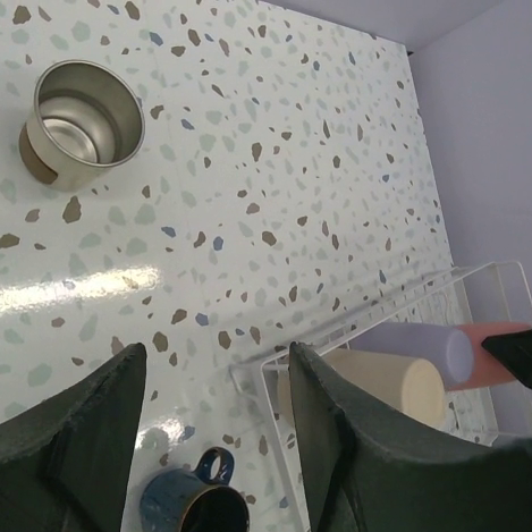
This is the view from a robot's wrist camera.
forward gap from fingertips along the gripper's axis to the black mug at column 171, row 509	7 millimeters
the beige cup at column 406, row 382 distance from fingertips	235 millimeters
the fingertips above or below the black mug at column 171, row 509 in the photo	above
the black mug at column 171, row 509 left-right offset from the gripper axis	45 millimeters left
